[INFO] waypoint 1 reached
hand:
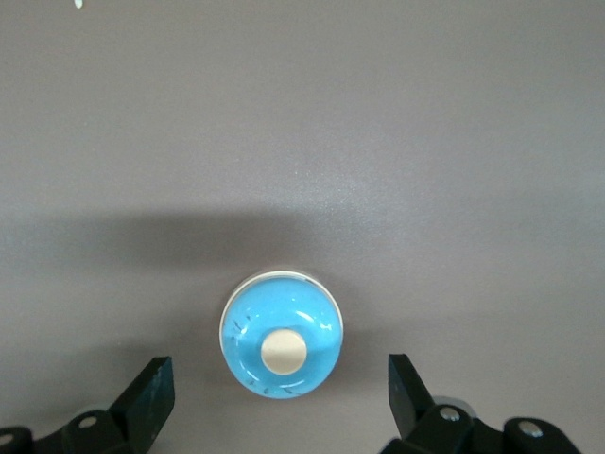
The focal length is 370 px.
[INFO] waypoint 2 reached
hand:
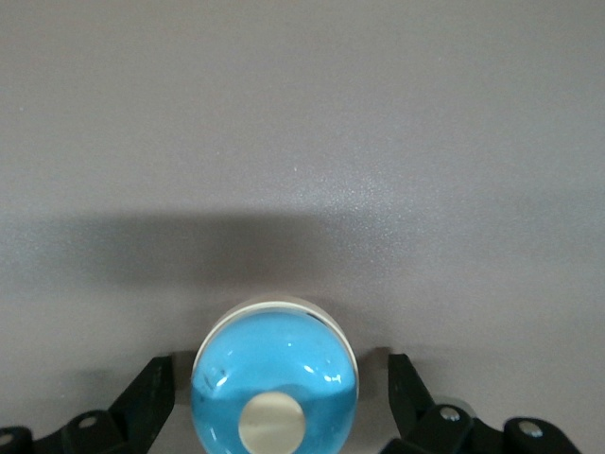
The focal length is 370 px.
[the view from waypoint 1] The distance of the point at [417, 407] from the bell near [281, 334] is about 6.5 cm.
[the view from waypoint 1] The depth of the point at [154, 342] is 19.5 cm.
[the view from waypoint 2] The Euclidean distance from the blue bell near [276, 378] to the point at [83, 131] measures 12.2 cm.
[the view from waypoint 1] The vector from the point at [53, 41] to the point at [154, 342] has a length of 16.5 cm.
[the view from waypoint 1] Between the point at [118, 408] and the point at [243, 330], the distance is 6.1 cm.
